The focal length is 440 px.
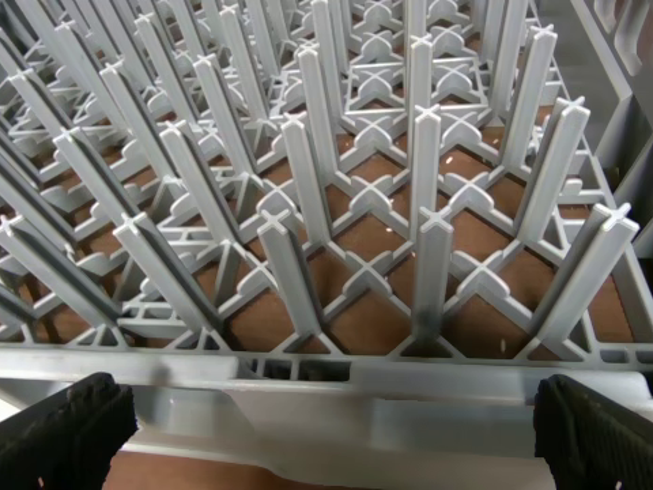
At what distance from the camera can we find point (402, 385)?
10.2 cm

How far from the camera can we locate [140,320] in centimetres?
22.0

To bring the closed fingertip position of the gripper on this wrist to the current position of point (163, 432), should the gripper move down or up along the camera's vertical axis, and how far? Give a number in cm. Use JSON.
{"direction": "down", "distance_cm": 2.9}

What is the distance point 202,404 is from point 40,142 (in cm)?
28.4

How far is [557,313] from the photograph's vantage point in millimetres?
166

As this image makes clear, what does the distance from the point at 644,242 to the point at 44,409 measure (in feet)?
0.776

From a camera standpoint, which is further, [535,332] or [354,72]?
[354,72]

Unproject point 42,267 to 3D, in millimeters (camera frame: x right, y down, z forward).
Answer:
(-115, 9, 177)

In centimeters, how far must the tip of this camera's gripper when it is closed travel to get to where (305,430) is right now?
3.8

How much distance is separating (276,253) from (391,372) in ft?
0.213

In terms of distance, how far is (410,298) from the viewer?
0.720ft

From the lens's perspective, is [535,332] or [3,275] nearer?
[535,332]

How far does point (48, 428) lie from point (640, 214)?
0.253 metres

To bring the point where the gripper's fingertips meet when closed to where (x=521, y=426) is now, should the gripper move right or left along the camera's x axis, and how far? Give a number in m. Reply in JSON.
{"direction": "right", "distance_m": 0.052}

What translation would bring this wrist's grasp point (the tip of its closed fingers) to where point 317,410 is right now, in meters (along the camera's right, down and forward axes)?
(-0.001, 0.009, 0.018)

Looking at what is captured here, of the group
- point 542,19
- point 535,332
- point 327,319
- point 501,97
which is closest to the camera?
point 535,332

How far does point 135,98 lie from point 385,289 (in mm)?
167

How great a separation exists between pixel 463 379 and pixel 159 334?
16.6 centimetres

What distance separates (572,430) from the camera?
3.24 inches

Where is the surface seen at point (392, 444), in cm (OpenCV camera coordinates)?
(1.8, 5.6, 12.3)

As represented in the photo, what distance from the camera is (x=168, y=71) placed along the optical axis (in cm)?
28.6

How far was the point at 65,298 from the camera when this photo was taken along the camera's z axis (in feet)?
0.639

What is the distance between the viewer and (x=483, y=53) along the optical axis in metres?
0.312

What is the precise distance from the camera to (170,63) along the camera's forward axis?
0.283 m

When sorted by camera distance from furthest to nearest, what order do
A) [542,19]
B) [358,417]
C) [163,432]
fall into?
[542,19] > [163,432] > [358,417]

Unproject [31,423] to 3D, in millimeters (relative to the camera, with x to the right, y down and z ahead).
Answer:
(-46, 28, 68)

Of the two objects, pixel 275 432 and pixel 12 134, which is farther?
pixel 12 134
